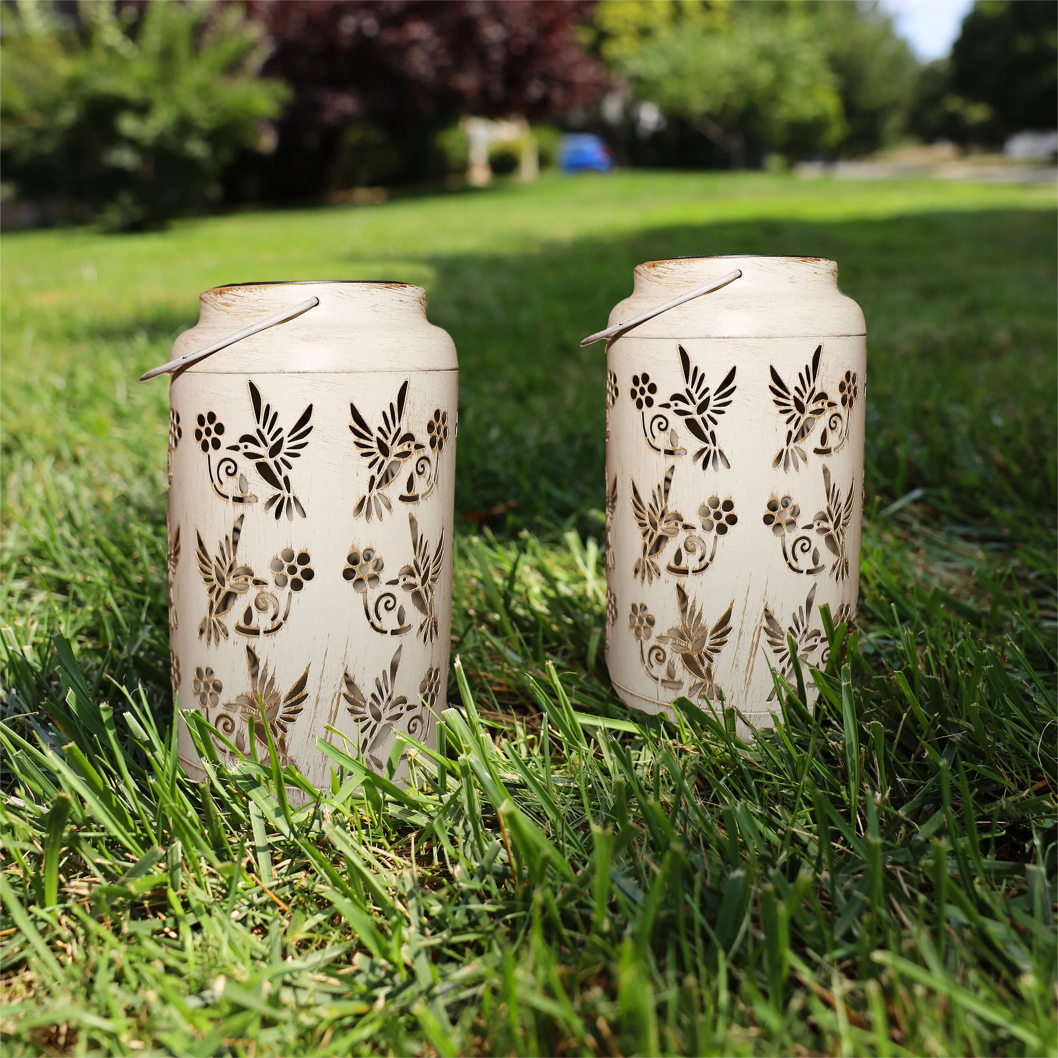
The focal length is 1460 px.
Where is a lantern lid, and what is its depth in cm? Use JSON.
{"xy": [316, 328], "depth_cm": 58.2}
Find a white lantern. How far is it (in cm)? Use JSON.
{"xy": [313, 520], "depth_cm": 58.6}
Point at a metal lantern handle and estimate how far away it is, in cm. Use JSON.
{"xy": [231, 340], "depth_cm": 57.9}
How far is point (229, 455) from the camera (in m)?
0.585
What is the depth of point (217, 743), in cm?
61.4
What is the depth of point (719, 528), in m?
0.628
